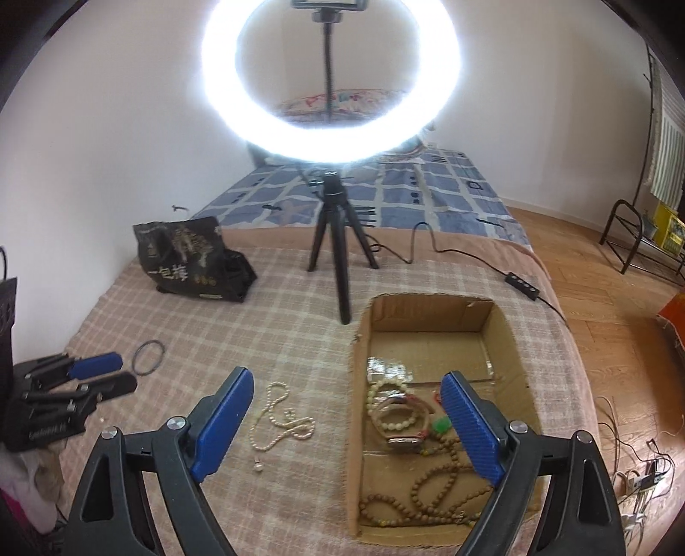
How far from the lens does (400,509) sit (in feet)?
0.587

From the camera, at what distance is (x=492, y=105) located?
3.290 ft

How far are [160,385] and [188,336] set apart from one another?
93 millimetres

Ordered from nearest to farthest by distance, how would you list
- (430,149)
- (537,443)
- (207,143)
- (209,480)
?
(537,443) → (209,480) → (207,143) → (430,149)

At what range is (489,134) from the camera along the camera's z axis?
1.136 metres

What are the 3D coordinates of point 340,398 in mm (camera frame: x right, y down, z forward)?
(-5, 115, 282)

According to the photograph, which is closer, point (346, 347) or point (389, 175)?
point (346, 347)

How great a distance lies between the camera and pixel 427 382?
0.281m

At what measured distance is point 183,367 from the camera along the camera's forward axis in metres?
0.316

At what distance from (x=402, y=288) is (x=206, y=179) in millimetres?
807

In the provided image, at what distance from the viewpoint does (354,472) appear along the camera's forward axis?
185mm

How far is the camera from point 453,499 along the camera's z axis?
17.8 centimetres

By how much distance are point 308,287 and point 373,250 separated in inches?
5.69

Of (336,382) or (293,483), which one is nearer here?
(293,483)

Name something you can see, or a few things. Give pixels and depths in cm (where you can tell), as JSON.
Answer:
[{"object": "long brown bead strand", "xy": [433, 488]}, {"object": "cardboard box", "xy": [505, 338], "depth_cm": 26.1}, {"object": "bangle", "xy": [149, 352]}, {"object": "green pendant", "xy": [441, 426], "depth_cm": 24.0}, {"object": "pearl necklace", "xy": [278, 417]}]

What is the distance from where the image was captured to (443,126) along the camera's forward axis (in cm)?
118.7

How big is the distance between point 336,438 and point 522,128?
1.727m

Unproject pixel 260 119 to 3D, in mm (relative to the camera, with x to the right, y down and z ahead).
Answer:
(-90, -188, 223)
